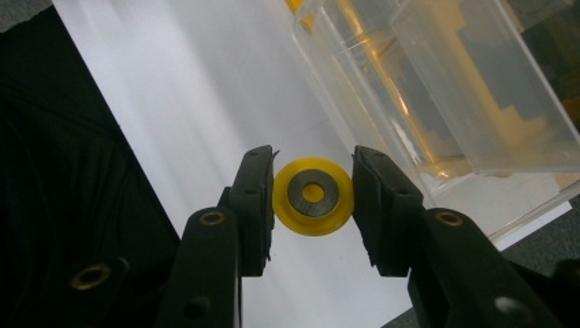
### Could you estimate how far the small yellow wheel is from the camera? A rough figure will do.
9 cm.

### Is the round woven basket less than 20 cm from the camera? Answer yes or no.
I can't tell, because I don't see any round woven basket.

